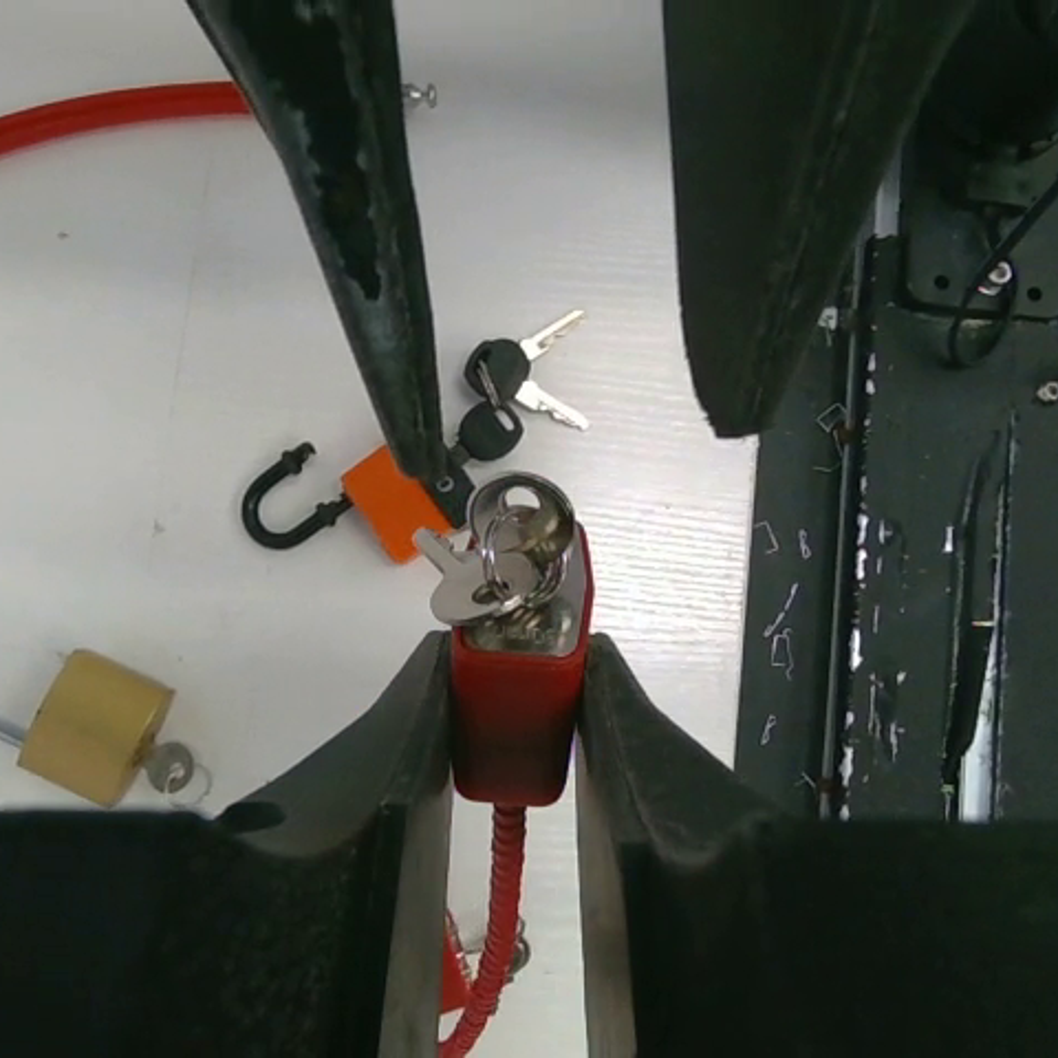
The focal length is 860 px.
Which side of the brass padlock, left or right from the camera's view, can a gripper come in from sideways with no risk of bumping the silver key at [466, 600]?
left
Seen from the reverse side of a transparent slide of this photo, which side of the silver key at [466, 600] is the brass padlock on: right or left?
right
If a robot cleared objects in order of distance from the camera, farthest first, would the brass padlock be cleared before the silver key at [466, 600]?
yes
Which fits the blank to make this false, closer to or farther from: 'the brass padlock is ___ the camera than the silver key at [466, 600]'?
closer to
